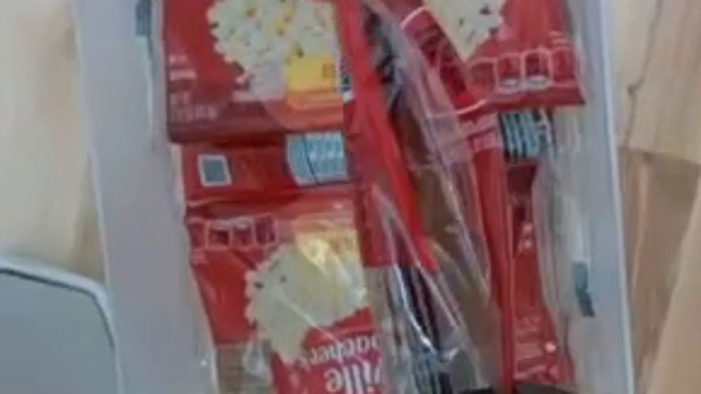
How far away from the viewer does the tray at (119,329) sit?
Answer: About 33.8cm from the camera.
How far away does the spot at pixel (591,361) sit from the point where this was shot?
Answer: Maybe 31.2cm.
Quick sanity check: the spot at pixel (197,201) more than 20cm out from the camera?
Answer: yes
Checking: how far is the spot at pixel (61,13) from my camera right now?
Answer: 36.4cm from the camera.
How much distance separates the camera from the spot at pixel (639,112)?
Answer: That's 31.4cm.
quick q: the spot at pixel (636,211) under 20cm from the cam?
Answer: no
